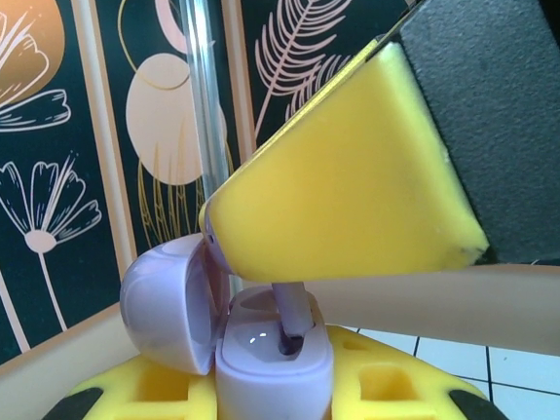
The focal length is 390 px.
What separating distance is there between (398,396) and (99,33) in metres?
0.677

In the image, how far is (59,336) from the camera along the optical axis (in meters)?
0.530

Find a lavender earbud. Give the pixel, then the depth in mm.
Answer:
(291, 316), 69 mm

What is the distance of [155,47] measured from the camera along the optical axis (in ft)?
2.289

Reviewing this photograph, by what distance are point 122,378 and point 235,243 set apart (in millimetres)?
31

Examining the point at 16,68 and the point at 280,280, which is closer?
the point at 280,280

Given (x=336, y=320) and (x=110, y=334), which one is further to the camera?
(x=336, y=320)

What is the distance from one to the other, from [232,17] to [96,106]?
0.335 m

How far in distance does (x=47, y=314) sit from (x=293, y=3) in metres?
0.648

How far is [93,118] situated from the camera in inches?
22.80

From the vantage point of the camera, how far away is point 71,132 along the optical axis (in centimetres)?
54.7

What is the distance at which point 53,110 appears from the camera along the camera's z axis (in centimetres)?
52.2

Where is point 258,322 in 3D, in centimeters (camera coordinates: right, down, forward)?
(-0.4, 2.1, 7.1)

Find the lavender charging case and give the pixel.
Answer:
(272,379)

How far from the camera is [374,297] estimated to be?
0.748 metres

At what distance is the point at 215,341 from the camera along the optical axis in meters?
0.069

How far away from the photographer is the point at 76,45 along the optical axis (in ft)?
1.815

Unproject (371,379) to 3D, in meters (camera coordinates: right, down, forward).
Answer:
(0.017, 0.031, 0.070)

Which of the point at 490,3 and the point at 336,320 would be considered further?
the point at 336,320
